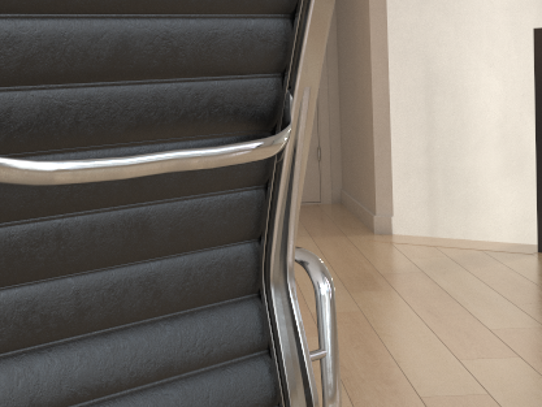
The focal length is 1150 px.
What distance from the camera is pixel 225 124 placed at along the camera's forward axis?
1.08m

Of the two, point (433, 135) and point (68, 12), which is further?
point (433, 135)

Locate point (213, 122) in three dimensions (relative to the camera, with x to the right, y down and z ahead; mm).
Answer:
(-53, -75, 1070)

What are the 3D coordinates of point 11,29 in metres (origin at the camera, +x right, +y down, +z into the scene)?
(-0.20, -0.13, 0.86)

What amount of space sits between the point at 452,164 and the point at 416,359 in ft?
10.3

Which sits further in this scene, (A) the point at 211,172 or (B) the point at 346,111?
(B) the point at 346,111

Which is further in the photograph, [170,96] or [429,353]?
[429,353]

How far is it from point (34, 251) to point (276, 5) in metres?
0.33

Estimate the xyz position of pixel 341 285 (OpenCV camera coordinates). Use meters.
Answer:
(0.28, 0.33, 4.70)

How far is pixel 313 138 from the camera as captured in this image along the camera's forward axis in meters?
7.62

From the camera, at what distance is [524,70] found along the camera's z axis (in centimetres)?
700

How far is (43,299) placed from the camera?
98 cm

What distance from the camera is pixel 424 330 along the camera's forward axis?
151 inches

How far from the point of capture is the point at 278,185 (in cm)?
115

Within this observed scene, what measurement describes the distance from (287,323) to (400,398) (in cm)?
192

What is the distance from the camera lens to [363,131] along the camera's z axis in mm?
6511

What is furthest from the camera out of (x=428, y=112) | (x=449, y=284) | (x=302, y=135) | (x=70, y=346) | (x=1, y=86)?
(x=428, y=112)

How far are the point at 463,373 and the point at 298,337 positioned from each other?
218 cm

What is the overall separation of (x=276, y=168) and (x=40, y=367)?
0.32 meters

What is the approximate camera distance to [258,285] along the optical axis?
1189mm

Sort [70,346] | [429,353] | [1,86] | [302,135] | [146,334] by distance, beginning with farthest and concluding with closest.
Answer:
[429,353] → [302,135] → [146,334] → [70,346] → [1,86]

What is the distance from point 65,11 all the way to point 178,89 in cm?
16

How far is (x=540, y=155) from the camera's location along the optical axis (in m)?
5.28
